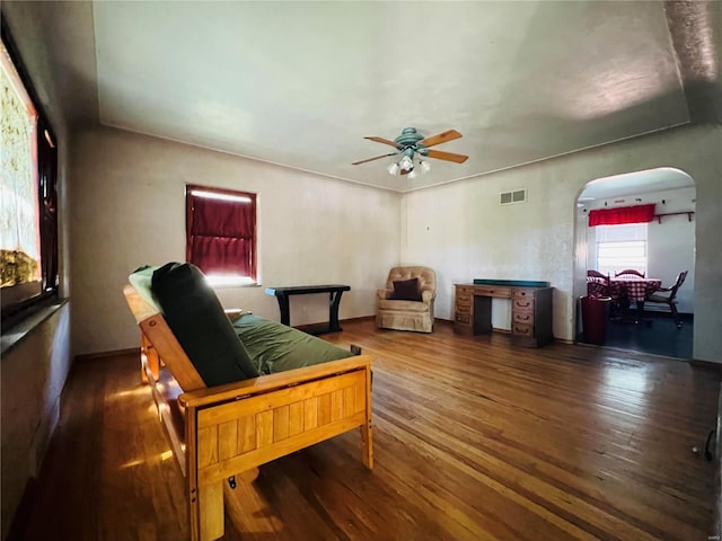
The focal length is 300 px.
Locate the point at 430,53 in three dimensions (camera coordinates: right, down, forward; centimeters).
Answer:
(50, -155, 216)

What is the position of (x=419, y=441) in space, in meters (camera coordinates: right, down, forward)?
(0.35, 1.04, 1.84)

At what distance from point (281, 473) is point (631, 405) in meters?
2.60

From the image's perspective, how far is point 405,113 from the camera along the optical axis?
302 cm

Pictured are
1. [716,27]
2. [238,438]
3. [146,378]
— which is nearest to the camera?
[238,438]

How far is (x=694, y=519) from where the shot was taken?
4.17ft

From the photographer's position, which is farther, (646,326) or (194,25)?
(646,326)

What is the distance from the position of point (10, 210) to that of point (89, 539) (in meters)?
1.50

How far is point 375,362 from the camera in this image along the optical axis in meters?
3.33

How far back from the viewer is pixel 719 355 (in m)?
3.16

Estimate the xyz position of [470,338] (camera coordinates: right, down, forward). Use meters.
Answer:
(1.62, 1.00, 4.45)

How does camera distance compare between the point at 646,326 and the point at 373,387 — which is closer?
the point at 373,387

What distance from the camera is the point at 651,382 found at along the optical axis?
278cm

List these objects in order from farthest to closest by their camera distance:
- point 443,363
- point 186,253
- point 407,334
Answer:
point 407,334
point 186,253
point 443,363

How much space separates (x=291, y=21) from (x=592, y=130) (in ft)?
11.0

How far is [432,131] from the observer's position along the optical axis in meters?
3.39

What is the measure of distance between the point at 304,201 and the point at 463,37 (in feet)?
11.2

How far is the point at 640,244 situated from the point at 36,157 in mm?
9768

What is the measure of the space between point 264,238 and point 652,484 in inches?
176

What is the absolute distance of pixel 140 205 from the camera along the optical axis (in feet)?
11.8

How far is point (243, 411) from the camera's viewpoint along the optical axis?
1.21m

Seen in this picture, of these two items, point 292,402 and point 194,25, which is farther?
point 194,25

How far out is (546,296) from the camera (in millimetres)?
4184
